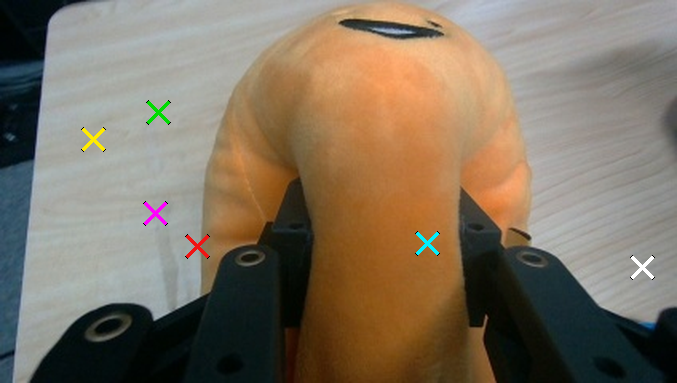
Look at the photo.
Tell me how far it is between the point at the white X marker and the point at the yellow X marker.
38.0 centimetres
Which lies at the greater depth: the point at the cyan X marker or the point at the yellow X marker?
the point at the yellow X marker
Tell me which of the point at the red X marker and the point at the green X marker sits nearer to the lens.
the point at the red X marker
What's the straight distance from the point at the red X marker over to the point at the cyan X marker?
17.8 centimetres
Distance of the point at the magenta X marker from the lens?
22.7 centimetres
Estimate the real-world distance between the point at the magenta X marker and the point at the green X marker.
9.3 centimetres
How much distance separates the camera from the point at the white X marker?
20.4 centimetres
